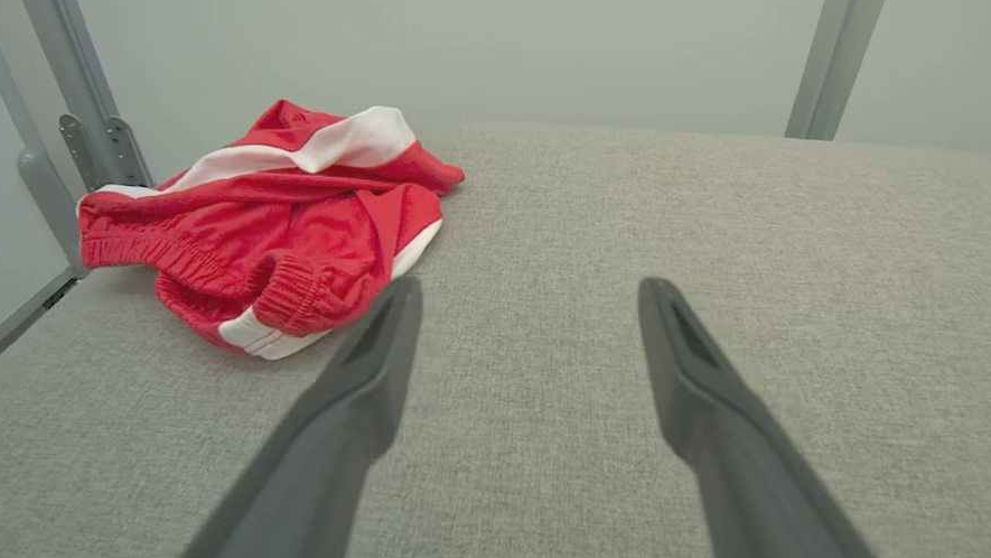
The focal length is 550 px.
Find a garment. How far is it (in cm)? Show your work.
Pixel: (296, 220)
Endpoints: (156, 290), (433, 156)
Apparent size = sqrt((433 - 156)**2 + (290 - 156)**2) = 308 px
True size ~ 15.7 cm
Distance = focal length * true size / apparent size = 550 * 15.7 / 308 = 28.0 cm
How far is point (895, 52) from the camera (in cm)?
67.6
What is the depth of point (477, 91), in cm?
74.1
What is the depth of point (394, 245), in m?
0.281
